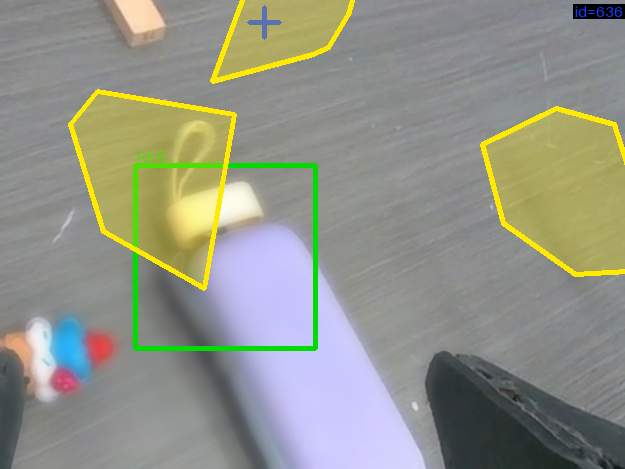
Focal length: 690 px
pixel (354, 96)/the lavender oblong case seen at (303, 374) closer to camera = lavender oblong case seen at (303, 374)
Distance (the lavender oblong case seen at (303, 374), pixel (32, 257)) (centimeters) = 16.4
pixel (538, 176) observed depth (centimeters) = 56.4
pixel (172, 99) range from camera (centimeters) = 45.3
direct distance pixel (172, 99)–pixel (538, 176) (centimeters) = 29.4
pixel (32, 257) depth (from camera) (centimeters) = 37.3
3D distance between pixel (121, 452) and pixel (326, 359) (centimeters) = 11.9
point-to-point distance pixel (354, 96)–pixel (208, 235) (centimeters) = 18.8
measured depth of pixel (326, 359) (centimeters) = 36.7
